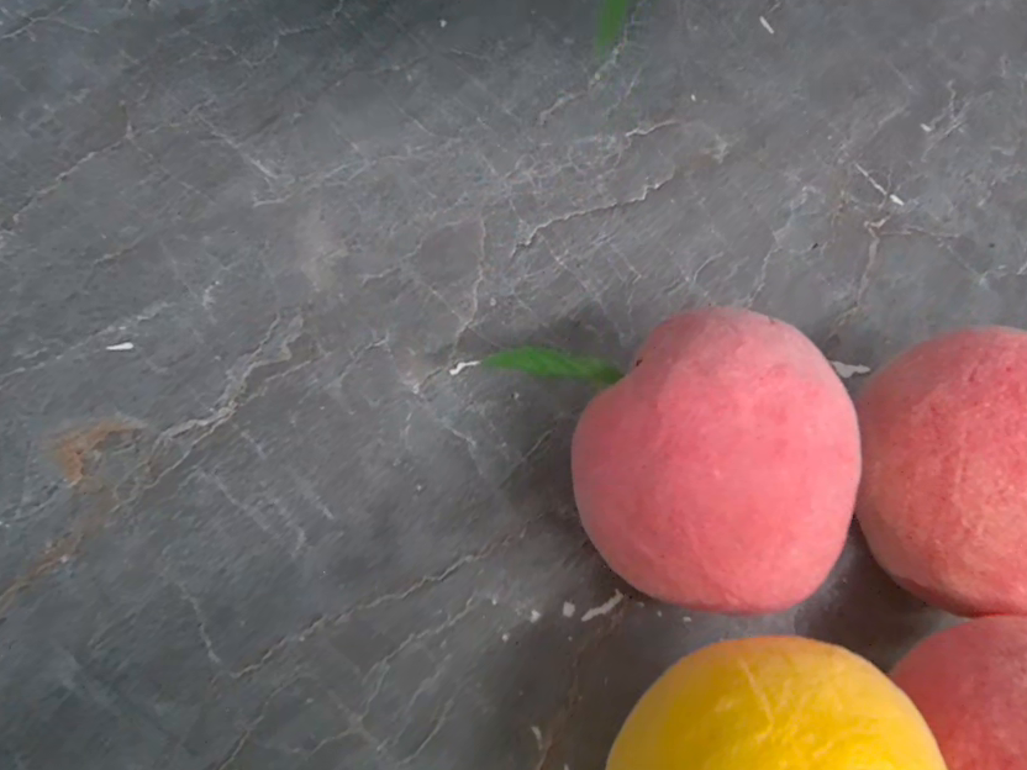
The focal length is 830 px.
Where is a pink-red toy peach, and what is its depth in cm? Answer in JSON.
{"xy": [714, 447], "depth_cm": 18.4}
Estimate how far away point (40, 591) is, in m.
0.18
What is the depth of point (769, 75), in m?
0.34
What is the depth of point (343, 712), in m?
0.20
